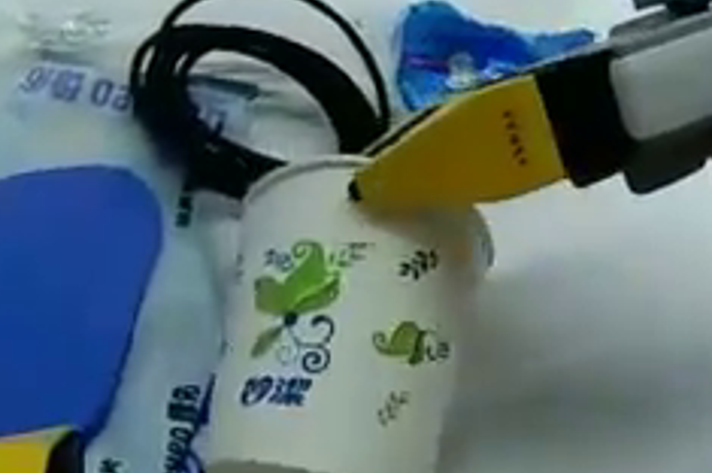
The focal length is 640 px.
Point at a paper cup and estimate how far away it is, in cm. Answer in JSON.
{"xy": [349, 304], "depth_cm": 14.8}
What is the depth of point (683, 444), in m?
0.209
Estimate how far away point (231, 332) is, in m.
0.157
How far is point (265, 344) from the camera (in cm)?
14.6
